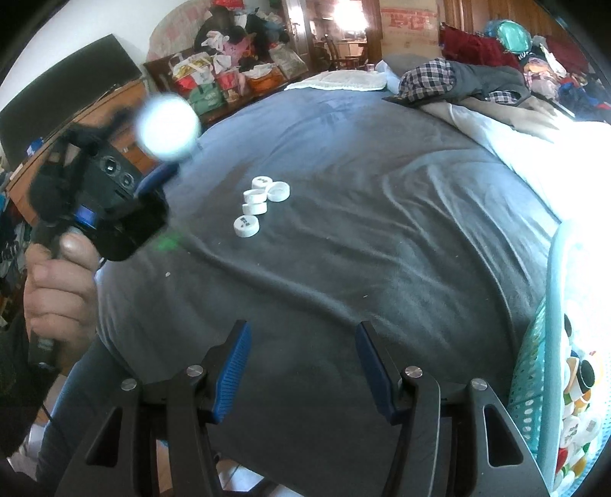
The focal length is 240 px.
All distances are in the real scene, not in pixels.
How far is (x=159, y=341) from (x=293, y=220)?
20.4 centimetres

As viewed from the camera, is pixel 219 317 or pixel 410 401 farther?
pixel 219 317

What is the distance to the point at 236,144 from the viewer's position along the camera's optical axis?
17.96 inches

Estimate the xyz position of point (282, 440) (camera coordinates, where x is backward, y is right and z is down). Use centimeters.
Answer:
(-13.8, -1.3, 13.0)

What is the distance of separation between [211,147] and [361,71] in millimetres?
963

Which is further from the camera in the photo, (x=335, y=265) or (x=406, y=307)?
(x=335, y=265)

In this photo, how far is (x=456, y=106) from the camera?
1.488ft

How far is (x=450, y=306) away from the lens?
18.7 centimetres

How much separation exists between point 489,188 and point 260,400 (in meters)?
0.452

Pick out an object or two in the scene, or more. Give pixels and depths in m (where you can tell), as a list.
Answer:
- teal basket (542,363)
- wooden dresser (99,113)
- grey blanket (382,249): 0.234 m

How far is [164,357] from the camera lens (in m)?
0.187

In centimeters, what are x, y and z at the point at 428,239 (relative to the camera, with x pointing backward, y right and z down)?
(-23.6, 14.5, -2.8)

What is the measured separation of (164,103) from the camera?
102 mm

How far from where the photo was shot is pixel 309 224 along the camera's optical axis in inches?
10.68

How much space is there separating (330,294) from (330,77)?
107.0cm

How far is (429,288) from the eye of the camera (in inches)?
7.90

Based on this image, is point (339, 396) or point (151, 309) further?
point (151, 309)

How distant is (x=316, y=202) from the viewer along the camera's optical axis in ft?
0.973
